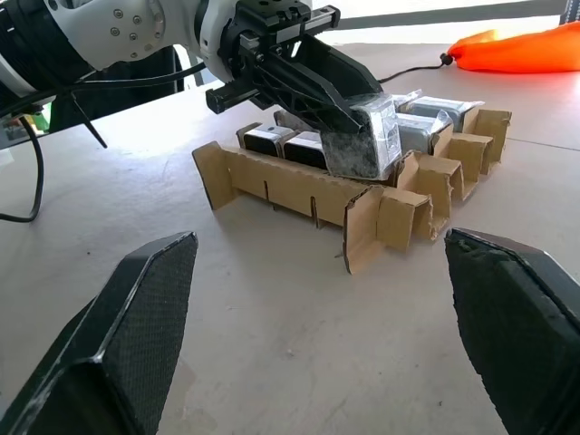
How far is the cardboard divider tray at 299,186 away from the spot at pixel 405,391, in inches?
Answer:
around 5.6 in
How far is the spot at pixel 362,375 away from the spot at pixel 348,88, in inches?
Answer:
around 6.3 in
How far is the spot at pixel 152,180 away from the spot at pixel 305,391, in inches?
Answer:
around 10.5 in
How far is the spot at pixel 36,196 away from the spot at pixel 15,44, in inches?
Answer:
around 6.4 in
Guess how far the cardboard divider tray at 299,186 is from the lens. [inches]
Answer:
around 9.6 in
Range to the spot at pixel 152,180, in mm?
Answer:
around 348 mm
